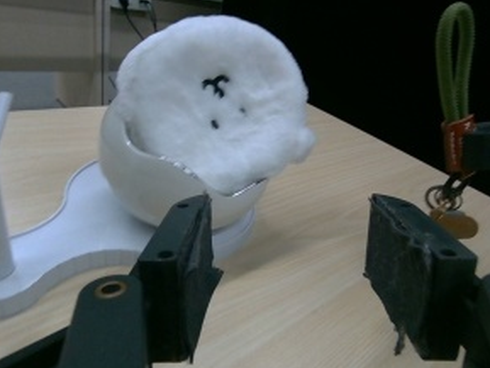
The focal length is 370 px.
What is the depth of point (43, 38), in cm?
142.6
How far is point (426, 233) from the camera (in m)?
0.079
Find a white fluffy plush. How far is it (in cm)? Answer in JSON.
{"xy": [211, 100], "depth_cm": 26.9}
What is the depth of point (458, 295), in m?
0.072
